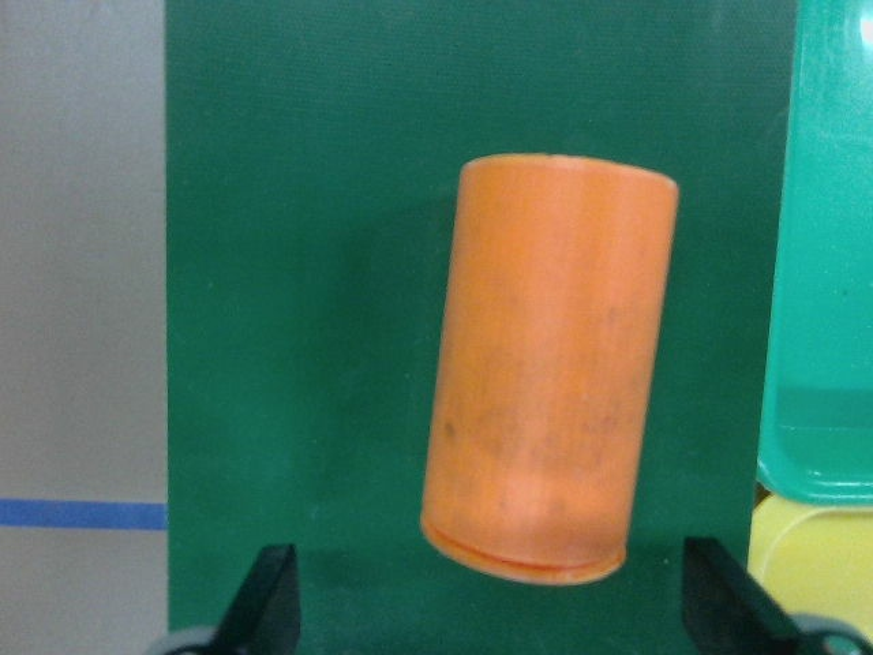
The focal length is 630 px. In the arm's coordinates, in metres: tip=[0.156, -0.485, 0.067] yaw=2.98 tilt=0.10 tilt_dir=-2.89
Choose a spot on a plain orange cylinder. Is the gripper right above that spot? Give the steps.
Plain orange cylinder: pixel (562, 242)
Going straight down, the gripper lands at: (484, 551)
Error right in the image: about 0.011 m
Error up in the image: about 0.076 m
Image right, in the arm's axes = (cos(yaw), sin(yaw)) = (cos(2.98), sin(2.98)) = (-0.987, 0.161)
Image up, in the arm's axes = (-sin(yaw), cos(yaw)) = (-0.161, -0.987)
Move = error right * image right + error up * image up = 0.011 * (-0.987, 0.161) + 0.076 * (-0.161, -0.987) = (-0.023, -0.073) m
Target = tip + move = (0.156, -0.485) + (-0.023, -0.073) = (0.133, -0.558) m
Length of the move = sqrt((-0.023)^2 + (-0.073)^2) = 0.077 m
Lined up (within 0.02 m)? 0.077 >= 0.02, so no
